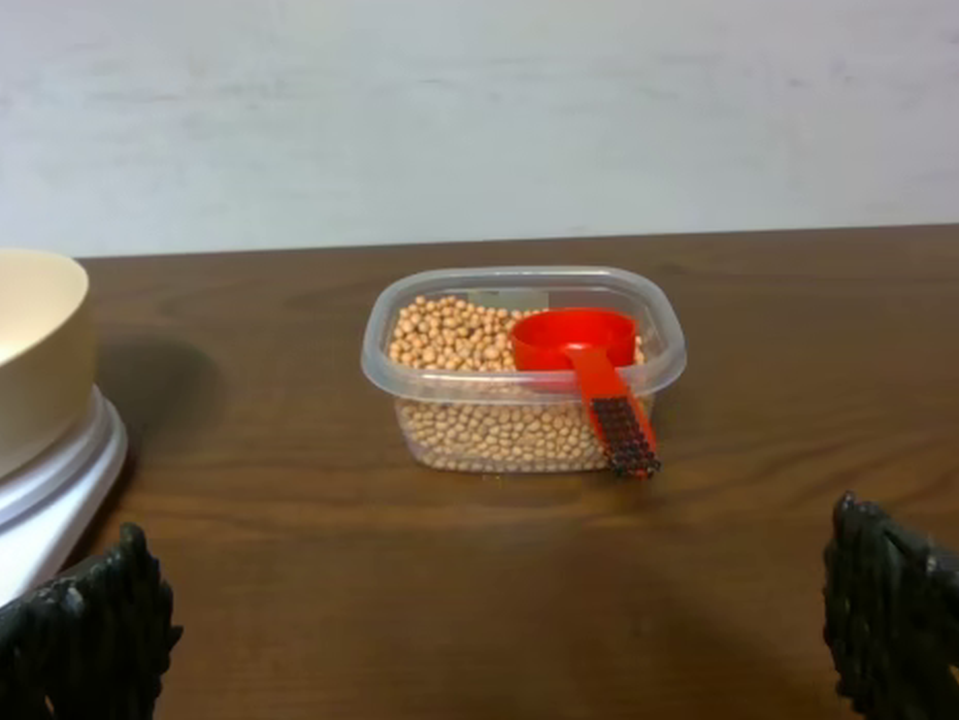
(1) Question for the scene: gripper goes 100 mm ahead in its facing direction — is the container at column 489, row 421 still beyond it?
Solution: Yep.
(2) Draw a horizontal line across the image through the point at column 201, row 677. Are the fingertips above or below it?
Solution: Above.
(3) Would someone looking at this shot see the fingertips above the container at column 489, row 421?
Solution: Nope.
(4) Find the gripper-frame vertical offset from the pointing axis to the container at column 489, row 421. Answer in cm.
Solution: down: 9.6
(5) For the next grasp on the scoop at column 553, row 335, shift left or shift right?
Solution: right
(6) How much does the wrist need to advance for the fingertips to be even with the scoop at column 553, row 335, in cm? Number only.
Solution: 26.3
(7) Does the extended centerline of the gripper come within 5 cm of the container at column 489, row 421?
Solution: Nope.
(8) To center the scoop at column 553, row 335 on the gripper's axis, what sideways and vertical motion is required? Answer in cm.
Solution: right: 4.0; down: 7.6
